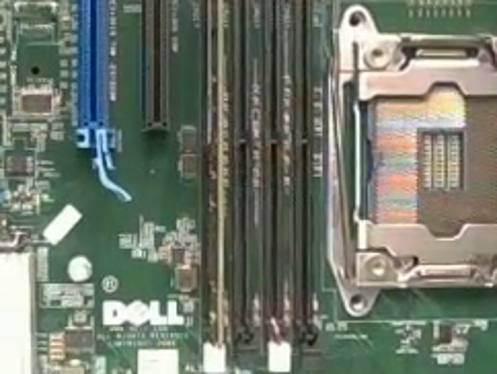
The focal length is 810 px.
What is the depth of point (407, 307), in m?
0.27
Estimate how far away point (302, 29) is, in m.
0.27
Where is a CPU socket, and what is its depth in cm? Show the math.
Position in the image: (440, 118)
Endpoints: (436, 35), (442, 286)
Span in pixels = √((442 - 436)² + (286 - 35)²) = 251 px
Physical span ≈ 8.3 cm
Distance from the camera = focal length × physical span / span in pixels = 810 × 8.3 / 251 = 26.8 cm
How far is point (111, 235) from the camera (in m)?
0.27
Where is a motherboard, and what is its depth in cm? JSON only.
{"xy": [247, 124], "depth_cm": 26.8}
